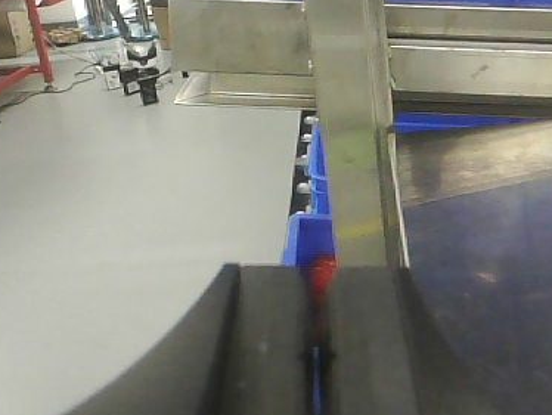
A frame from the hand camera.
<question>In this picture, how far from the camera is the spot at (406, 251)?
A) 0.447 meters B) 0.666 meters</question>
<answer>A</answer>
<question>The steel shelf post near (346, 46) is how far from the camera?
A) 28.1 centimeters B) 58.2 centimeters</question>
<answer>B</answer>
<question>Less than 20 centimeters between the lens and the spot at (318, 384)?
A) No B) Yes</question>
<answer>B</answer>
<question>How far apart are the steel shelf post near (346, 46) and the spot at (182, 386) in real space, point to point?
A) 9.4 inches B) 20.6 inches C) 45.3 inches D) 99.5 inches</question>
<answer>B</answer>
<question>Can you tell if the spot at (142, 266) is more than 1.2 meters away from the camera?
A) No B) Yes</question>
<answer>B</answer>
